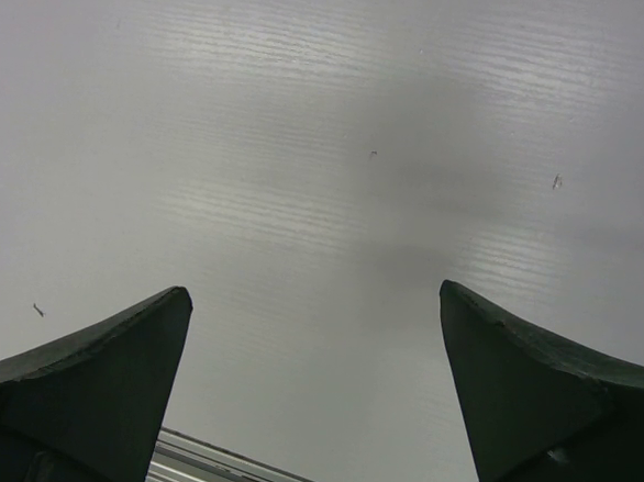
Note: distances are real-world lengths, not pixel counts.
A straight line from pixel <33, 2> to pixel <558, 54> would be eleven inches long.
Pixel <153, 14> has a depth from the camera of nine inches.
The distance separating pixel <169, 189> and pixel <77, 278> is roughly four inches.
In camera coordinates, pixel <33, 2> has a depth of ten inches.
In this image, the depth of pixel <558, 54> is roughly seven inches.
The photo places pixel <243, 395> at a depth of twelve inches.
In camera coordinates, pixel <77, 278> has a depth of twelve inches.
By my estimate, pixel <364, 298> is ten inches from the camera.
